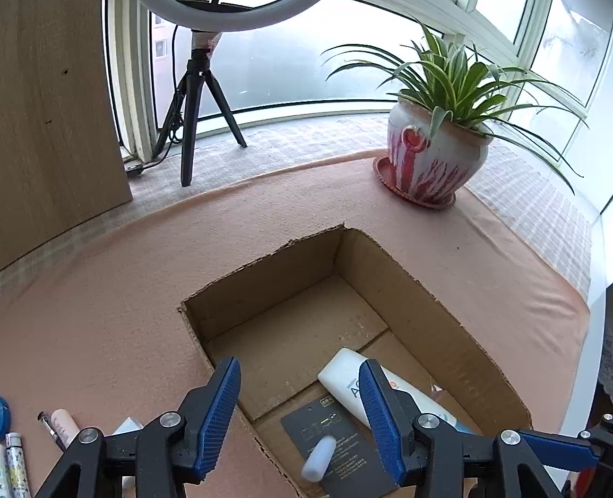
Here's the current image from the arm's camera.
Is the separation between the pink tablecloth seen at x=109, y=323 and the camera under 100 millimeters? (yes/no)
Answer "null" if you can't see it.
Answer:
no
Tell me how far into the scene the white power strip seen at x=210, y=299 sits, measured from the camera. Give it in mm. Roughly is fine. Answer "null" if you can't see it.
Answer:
null
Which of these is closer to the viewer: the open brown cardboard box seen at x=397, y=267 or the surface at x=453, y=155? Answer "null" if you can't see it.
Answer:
The nearer one is the open brown cardboard box seen at x=397, y=267.
